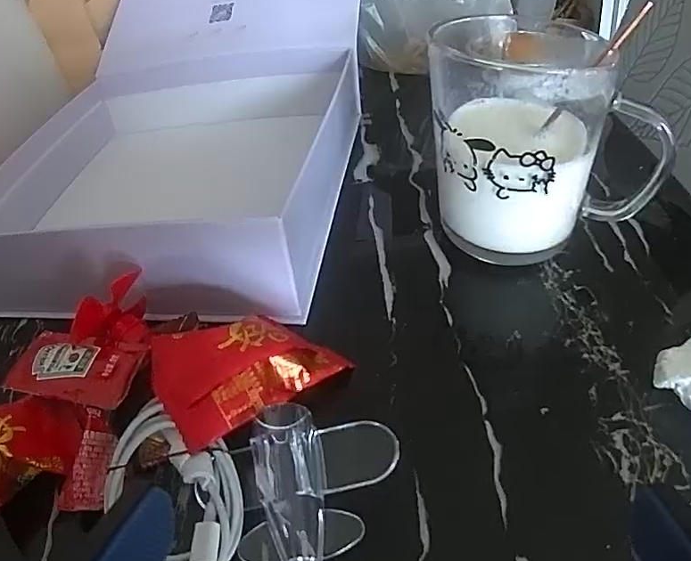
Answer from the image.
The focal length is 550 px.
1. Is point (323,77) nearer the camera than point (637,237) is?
No.
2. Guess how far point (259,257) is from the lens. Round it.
Depth: 9 inches.
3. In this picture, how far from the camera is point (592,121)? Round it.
8 inches from the camera.
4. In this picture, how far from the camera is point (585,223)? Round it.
The camera is 12 inches from point (585,223).
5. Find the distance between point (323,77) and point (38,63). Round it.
Best guess: 10 inches.
